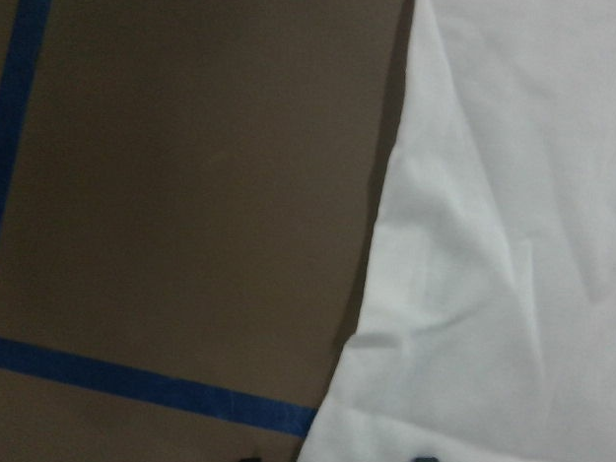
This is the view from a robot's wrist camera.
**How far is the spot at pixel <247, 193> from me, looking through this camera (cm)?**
14.7

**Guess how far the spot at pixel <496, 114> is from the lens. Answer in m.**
0.148

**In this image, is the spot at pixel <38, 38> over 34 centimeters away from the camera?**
no

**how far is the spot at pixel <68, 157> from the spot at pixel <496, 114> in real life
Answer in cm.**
13.7

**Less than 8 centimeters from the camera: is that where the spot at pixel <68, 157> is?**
no

